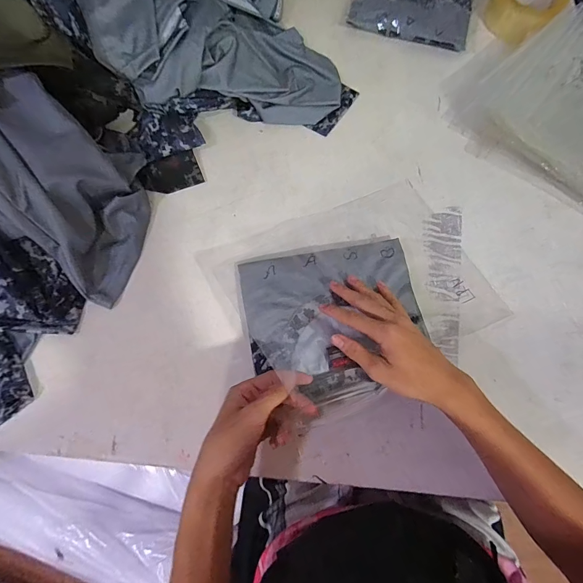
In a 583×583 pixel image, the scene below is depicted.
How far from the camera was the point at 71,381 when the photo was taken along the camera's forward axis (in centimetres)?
44.5

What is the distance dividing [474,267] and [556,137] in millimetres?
229

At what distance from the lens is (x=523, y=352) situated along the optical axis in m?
0.45

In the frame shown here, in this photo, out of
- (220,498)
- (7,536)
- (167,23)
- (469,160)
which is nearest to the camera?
(220,498)

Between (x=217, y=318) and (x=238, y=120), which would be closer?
(x=217, y=318)

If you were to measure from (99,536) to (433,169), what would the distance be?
126.0cm

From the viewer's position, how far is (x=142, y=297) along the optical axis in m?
0.48

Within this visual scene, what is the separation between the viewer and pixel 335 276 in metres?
0.45

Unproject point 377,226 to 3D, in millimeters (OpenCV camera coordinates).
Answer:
(129, -97, 510)

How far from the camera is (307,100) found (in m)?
0.56

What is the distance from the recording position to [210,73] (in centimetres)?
51.3

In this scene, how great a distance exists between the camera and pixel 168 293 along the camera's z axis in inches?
19.05

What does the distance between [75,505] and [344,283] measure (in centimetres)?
110.7

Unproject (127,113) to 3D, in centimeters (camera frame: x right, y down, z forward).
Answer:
(-26.7, -29.1, 56.8)

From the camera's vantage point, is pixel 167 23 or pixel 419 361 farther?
pixel 167 23

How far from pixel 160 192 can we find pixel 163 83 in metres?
0.15

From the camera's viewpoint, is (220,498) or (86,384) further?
(86,384)

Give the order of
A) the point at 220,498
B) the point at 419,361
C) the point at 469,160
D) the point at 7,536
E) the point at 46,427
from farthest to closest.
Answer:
1. the point at 7,536
2. the point at 469,160
3. the point at 46,427
4. the point at 419,361
5. the point at 220,498

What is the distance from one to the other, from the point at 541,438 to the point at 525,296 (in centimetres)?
18.3

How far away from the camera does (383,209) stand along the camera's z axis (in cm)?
51.8

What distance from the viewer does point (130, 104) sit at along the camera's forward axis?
51.7 cm

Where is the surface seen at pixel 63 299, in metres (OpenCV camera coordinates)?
(-0.293, 0.009, 0.456)

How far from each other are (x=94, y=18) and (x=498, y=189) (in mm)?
622
